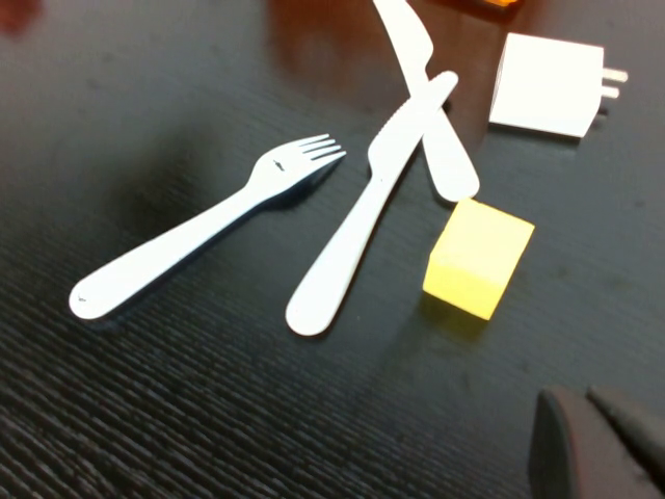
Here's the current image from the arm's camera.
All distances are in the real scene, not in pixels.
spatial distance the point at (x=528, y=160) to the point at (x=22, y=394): 27.1cm
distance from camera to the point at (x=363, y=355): 28.5cm
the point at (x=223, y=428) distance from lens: 27.0cm
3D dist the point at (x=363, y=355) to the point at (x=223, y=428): 6.9cm
